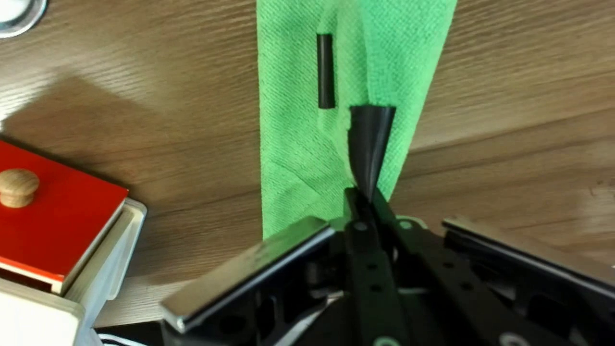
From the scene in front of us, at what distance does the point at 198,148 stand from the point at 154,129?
3.6 centimetres

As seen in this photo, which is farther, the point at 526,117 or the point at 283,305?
the point at 526,117

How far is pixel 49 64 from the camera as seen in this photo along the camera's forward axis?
0.826 ft

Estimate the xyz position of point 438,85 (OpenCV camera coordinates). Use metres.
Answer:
(0.088, -0.060, 0.237)

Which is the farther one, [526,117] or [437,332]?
[526,117]

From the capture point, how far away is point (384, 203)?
0.148 metres

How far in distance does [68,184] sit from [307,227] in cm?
24.3

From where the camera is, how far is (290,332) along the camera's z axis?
0.362 feet

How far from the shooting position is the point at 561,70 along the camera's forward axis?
225 mm

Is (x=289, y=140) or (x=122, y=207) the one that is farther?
(x=122, y=207)

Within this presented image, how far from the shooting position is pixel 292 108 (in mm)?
238

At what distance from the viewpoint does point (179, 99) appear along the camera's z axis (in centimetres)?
26.0

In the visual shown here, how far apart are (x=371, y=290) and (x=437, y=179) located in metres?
0.214

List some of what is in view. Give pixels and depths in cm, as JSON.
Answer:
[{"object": "black strip", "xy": [370, 135], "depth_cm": 14.8}]

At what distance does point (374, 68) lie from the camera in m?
0.152

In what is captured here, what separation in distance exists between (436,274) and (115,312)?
0.446m

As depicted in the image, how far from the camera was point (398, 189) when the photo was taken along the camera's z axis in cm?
28.9

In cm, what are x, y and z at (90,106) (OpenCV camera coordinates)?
(-16.6, -5.1, 26.9)
